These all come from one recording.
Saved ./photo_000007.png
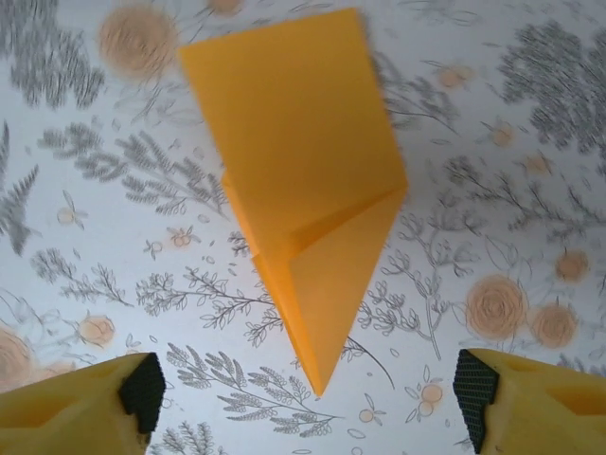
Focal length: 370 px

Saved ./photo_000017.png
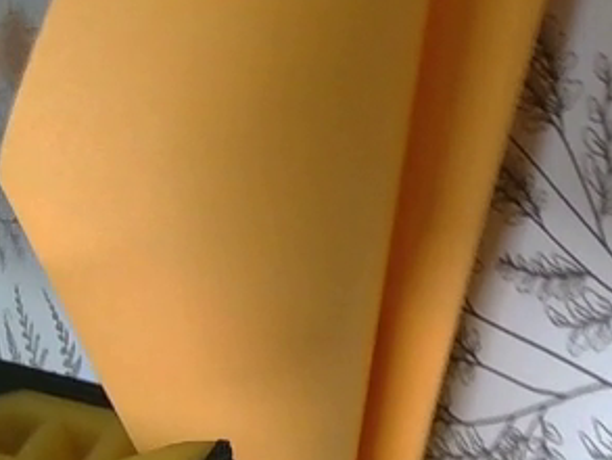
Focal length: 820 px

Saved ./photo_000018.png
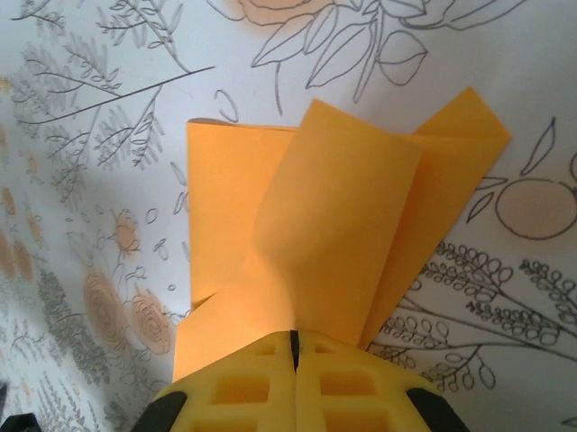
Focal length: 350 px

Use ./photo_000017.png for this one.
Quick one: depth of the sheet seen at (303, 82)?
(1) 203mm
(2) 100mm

(2) 100mm

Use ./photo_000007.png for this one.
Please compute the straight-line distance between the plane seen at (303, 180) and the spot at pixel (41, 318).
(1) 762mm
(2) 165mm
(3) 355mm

(2) 165mm

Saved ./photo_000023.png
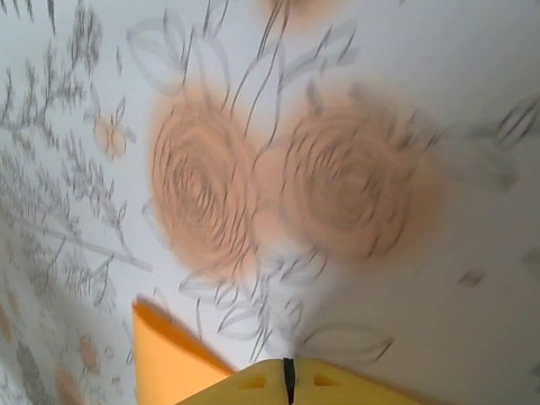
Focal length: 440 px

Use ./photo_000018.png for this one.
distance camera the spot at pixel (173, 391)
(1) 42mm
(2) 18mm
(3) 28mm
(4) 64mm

(4) 64mm

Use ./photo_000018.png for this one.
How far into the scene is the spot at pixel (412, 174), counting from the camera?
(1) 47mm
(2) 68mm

(2) 68mm

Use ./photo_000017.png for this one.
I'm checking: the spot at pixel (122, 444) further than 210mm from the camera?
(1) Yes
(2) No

(2) No

